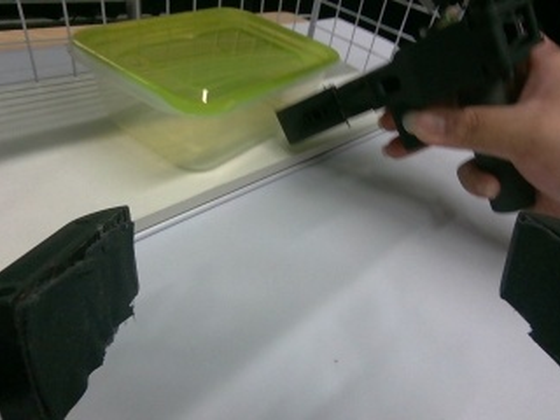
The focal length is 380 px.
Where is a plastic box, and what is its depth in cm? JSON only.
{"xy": [184, 114], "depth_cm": 18.4}
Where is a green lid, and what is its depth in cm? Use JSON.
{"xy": [212, 56], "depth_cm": 27.5}
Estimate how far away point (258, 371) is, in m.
0.157
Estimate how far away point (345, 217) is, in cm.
24.0
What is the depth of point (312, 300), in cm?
18.9
